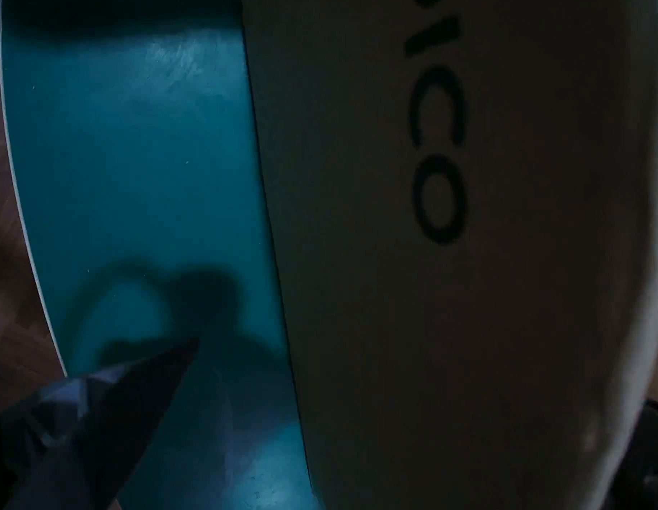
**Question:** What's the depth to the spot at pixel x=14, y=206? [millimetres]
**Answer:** 724 millimetres from the camera.

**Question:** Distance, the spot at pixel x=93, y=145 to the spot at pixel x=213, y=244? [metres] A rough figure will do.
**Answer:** I get 0.07 metres.

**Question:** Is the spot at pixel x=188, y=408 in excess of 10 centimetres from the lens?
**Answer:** Yep.

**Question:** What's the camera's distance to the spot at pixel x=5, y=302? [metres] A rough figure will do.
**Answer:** It's about 0.76 metres away.

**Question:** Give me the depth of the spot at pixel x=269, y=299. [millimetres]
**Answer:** Roughly 189 millimetres from the viewpoint.

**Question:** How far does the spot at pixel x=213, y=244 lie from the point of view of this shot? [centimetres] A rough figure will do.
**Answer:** 17 centimetres.

